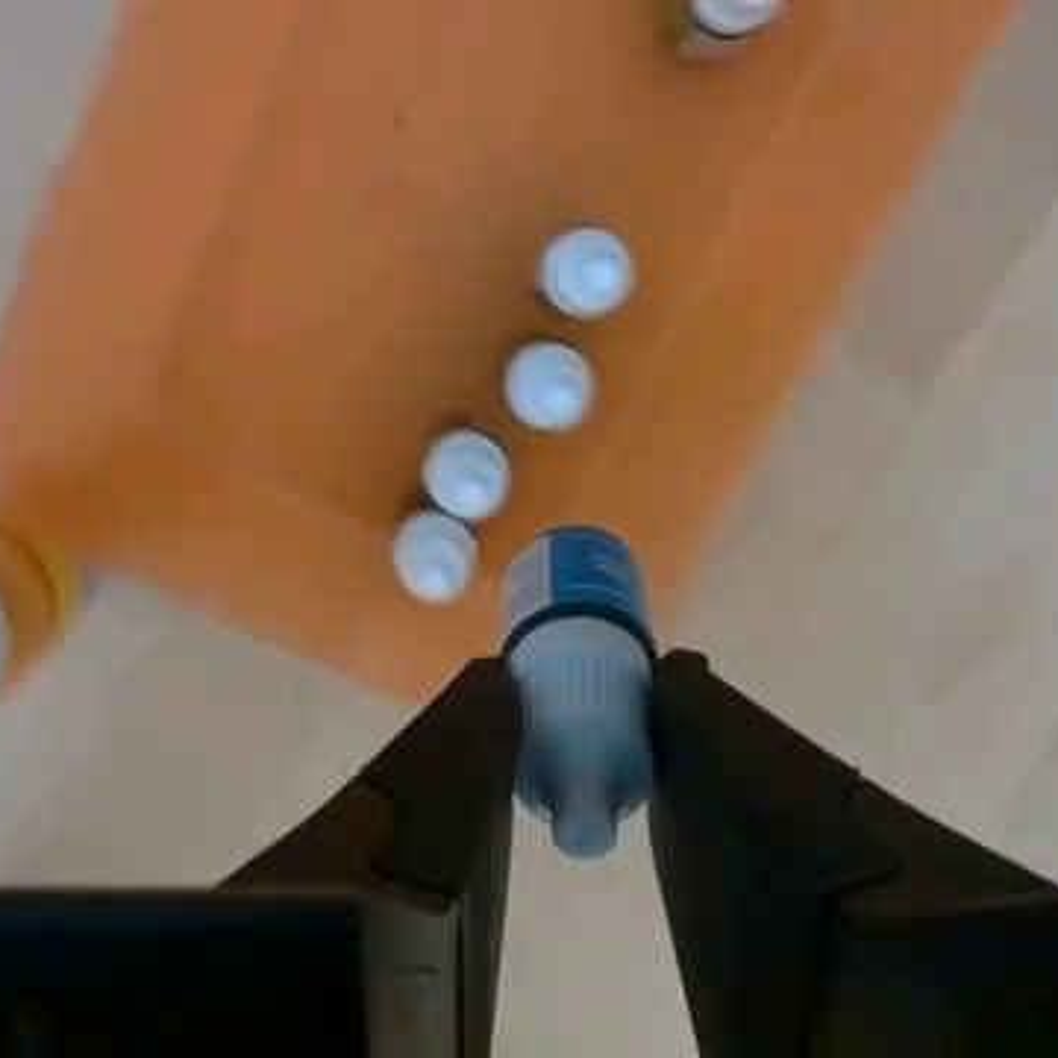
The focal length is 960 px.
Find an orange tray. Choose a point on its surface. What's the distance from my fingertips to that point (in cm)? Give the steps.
Where the fingertips would meet: at (584, 705), depth ≈ 11.0 cm
Orange tray: at (342, 157), depth ≈ 21.5 cm
Ahead = object depth - fingertip depth = 21.5 - 11.0 = 10.5 cm
Right of the fingertips ≈ -4.5 cm
Down from the fingertips ≈ -10.5 cm
Total distance = √(ahead² + right² + down²) = √(10.5² + (-4.5)² + (-10.5)²) = 15.5 cm
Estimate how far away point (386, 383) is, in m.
0.230
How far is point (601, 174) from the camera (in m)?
0.219
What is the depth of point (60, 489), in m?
0.233
